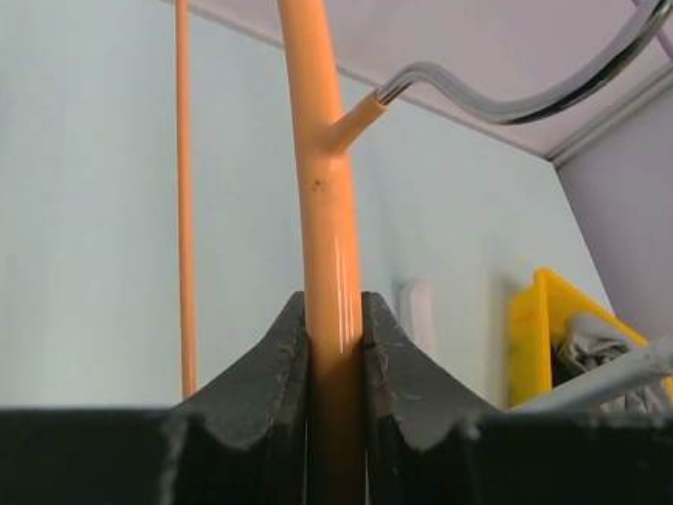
Q1. Camera-wise, the spot at pixel (323, 189) or the spot at pixel (76, 58), which is closer?
A1. The spot at pixel (323, 189).

Q2. Okay, the spot at pixel (258, 271) versus the spot at pixel (210, 367): which one's closer to the camera?
A2. The spot at pixel (210, 367).

Q3. Is the spot at pixel (496, 278) set back farther from the camera than the spot at pixel (16, 147)? Return a boolean.
A3. True

Q4. How far away does the spot at pixel (402, 39) sit from the point where this was shot (millimetres)?
A4. Approx. 827 millimeters.

Q5. Please determine how far apart the spot at pixel (496, 278) and the spot at pixel (16, 147) are. In millimetres, please.
A5. Approx. 569 millimeters.

Q6. Judging from the image, how far is the spot at pixel (210, 367) from the spot at pixel (323, 189) (millimetres)?
A6. Approx. 393 millimeters.

